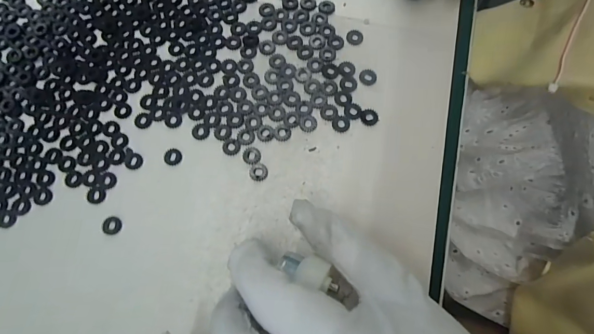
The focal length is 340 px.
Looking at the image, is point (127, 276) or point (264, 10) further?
point (264, 10)

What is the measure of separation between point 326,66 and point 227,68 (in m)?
0.063

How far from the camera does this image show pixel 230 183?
19.8cm

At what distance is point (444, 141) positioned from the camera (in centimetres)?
20.0

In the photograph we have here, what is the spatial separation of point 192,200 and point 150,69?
93 mm

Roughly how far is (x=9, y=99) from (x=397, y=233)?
253mm

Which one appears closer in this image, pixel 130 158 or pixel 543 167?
pixel 130 158

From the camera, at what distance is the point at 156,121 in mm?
210

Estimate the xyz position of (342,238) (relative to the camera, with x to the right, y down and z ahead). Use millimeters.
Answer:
(22, 34, 159)

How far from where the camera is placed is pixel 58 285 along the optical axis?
187 mm

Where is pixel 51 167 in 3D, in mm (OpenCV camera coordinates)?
(-148, 0, 204)

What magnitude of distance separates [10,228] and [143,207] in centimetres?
7.7

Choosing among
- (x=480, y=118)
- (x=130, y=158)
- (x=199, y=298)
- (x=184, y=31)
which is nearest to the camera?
(x=199, y=298)

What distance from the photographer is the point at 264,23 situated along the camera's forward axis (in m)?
0.224

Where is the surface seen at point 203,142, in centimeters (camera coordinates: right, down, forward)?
(-5.7, -1.5, 20.4)

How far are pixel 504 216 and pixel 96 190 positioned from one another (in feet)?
1.022

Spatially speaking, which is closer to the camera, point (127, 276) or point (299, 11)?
point (127, 276)

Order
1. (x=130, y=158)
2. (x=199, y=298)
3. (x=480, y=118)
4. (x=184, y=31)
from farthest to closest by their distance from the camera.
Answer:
1. (x=480, y=118)
2. (x=184, y=31)
3. (x=130, y=158)
4. (x=199, y=298)

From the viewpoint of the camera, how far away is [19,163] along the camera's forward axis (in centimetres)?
20.5

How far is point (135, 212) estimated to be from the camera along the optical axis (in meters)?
0.197

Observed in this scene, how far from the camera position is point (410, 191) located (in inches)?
7.66

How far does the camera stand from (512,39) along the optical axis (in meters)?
0.298

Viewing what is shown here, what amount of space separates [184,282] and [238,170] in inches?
2.71
